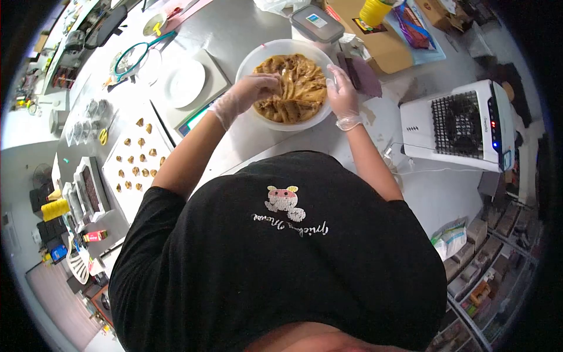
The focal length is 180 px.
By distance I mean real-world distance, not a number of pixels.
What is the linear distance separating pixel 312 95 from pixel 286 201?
335 mm

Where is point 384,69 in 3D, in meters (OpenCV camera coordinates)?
(0.343, -0.350, 0.412)

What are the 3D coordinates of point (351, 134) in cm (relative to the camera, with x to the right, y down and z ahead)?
(16.0, -9.5, 34.9)

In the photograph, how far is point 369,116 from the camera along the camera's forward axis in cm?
123.9

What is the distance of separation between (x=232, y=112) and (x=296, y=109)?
187 mm

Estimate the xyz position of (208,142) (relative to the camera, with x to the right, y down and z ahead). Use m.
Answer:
(-0.119, -0.066, 0.300)

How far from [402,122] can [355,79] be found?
1.08 m

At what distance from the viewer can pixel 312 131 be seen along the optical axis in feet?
3.80

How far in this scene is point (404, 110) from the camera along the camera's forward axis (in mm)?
1109

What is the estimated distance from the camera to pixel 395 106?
1189mm

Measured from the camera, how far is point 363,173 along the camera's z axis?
0.33 m

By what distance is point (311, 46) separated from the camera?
354mm

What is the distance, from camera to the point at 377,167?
0.33 meters

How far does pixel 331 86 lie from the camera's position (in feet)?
1.13

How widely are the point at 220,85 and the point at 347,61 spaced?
0.39 metres

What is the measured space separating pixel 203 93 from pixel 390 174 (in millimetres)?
507

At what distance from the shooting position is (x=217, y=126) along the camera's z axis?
0.993ft
